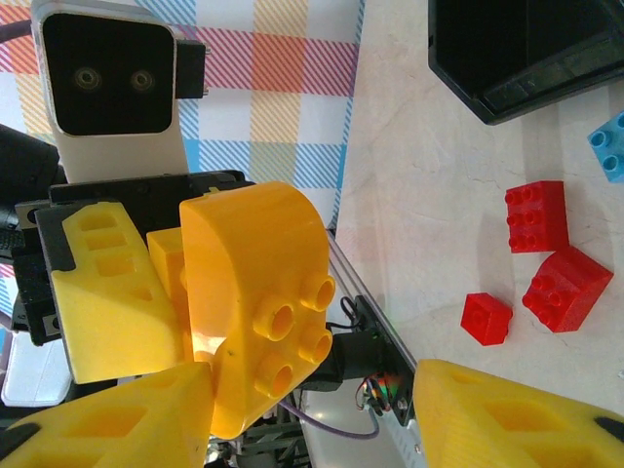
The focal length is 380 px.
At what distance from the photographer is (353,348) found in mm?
512

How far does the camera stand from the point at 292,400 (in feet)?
2.351

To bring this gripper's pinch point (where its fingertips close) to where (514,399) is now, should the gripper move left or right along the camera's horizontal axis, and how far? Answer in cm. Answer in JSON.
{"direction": "right", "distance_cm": 3.6}

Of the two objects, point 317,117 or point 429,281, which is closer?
point 429,281

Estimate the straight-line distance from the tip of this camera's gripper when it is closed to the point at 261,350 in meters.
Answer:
0.014

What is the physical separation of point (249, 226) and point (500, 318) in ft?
0.911

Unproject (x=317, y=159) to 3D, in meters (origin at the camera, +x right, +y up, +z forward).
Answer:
(0.019, 0.144, 0.728)

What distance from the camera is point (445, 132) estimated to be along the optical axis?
38.8 centimetres

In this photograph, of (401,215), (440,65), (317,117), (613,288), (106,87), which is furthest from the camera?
(317,117)

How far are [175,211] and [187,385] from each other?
10.2 cm

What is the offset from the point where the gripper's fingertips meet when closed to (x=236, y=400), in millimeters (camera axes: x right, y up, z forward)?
(-19, -6, 2)

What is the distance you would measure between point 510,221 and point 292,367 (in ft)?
0.776

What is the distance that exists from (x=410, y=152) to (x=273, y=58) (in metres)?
0.318

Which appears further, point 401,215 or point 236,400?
point 401,215

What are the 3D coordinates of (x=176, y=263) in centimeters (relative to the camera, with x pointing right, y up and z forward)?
(-3.5, -0.8, 10.3)

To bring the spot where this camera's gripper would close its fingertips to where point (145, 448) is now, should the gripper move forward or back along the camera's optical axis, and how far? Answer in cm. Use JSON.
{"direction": "back", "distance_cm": 3.6}

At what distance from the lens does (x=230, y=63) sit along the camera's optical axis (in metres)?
0.620

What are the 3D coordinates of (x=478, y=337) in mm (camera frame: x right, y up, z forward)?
(140, -84, 312)

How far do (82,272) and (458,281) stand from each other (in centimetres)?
34.2

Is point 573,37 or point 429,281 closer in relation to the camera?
point 573,37

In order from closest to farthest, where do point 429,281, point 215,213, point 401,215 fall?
point 215,213 < point 429,281 < point 401,215

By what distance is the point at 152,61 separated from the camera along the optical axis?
0.457 feet

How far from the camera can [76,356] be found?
0.106 meters

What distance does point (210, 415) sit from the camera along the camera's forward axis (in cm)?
8.8

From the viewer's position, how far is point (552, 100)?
232mm

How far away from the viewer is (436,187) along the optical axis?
15.97 inches

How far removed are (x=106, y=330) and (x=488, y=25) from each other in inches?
12.24
